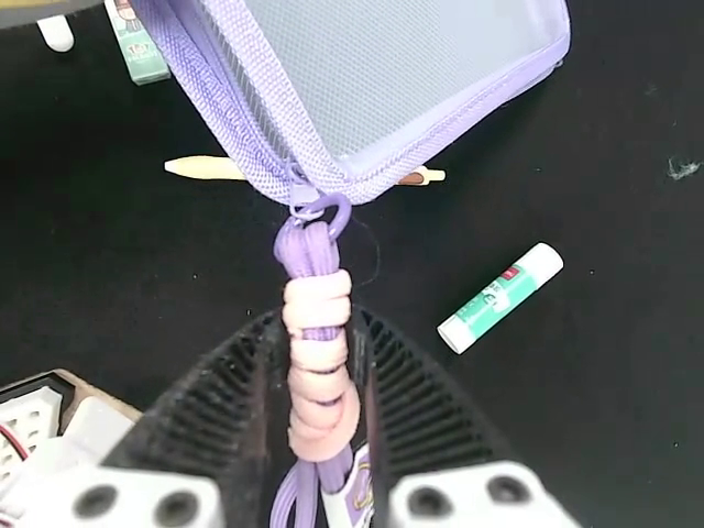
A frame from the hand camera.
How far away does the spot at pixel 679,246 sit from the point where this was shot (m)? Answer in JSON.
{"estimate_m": 0.344}

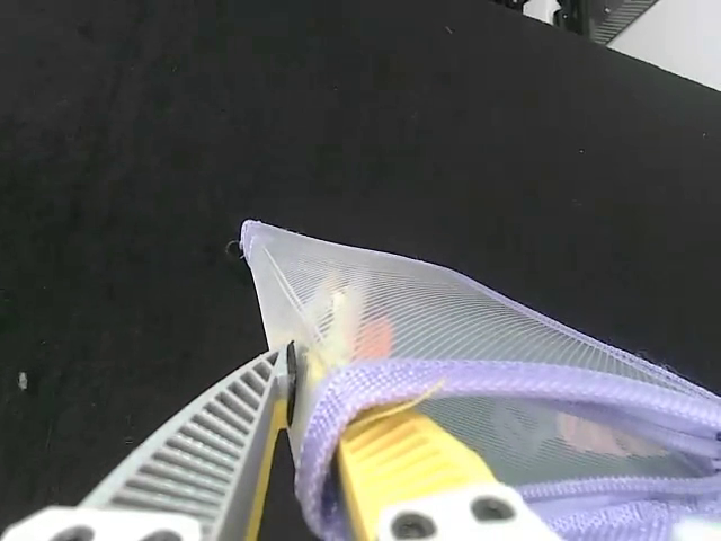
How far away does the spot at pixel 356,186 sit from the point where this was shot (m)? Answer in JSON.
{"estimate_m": 0.327}

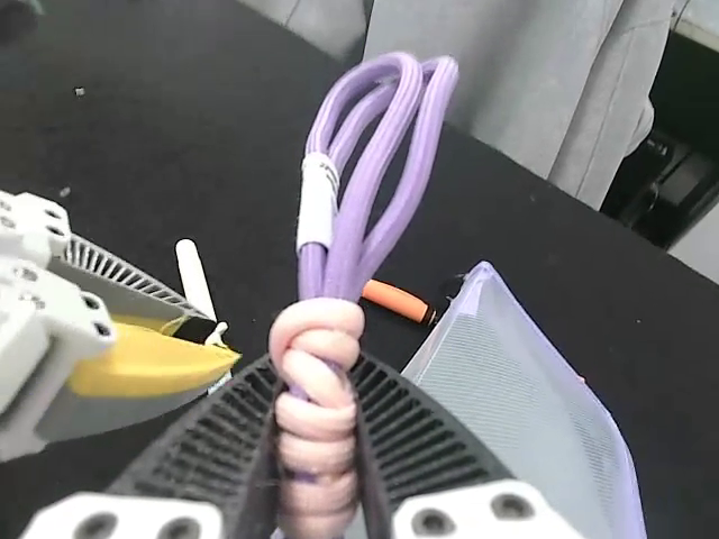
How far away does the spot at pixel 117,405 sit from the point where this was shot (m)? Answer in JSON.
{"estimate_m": 0.127}

